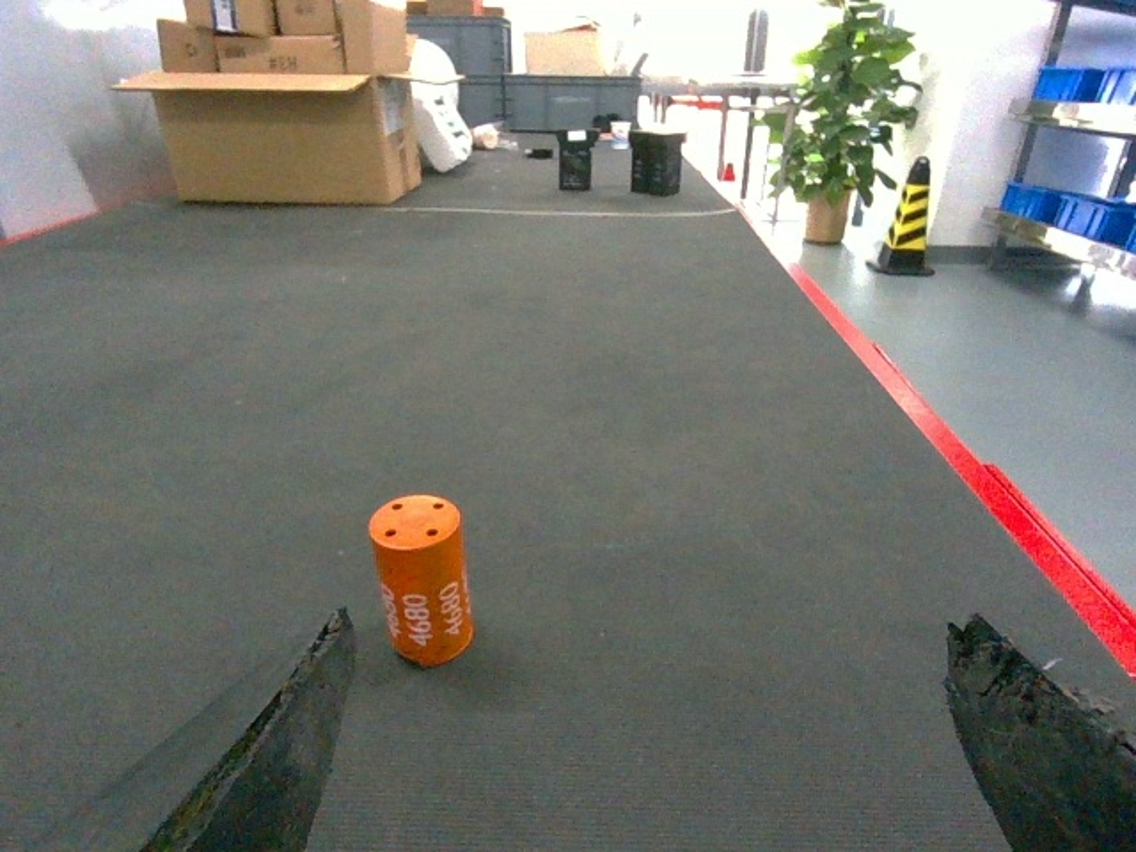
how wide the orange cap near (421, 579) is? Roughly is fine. About 4 centimeters, judging by the image.
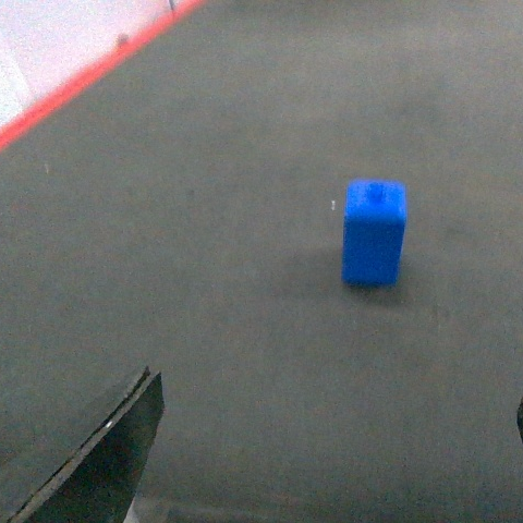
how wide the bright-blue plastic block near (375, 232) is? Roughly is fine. About 4 centimeters, judging by the image.
